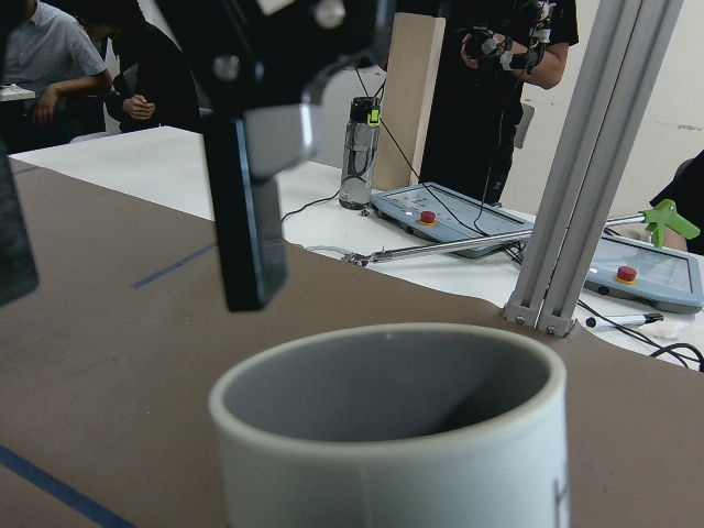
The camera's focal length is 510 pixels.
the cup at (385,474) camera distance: 8 centimeters.
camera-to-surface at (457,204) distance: 112 centimeters.
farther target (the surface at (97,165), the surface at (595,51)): The surface at (97,165).
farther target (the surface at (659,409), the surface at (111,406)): The surface at (659,409).
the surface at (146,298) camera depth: 53 centimeters.
